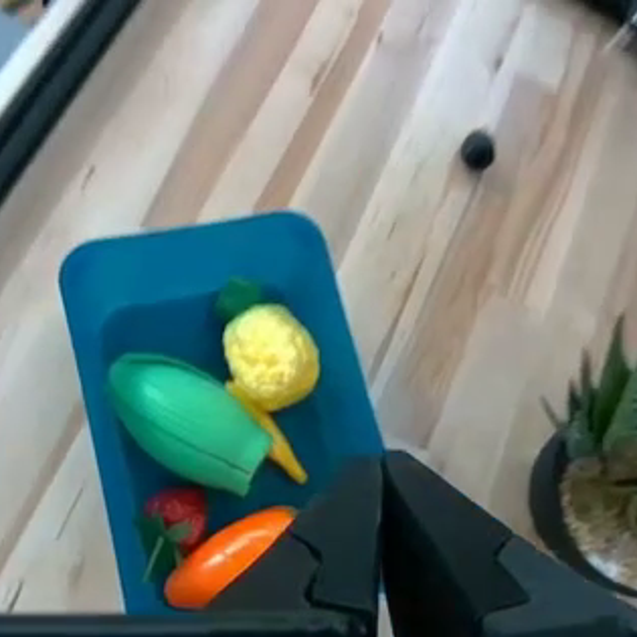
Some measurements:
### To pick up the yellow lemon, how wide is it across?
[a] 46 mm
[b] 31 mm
a

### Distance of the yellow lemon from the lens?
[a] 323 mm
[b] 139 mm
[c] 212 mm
a

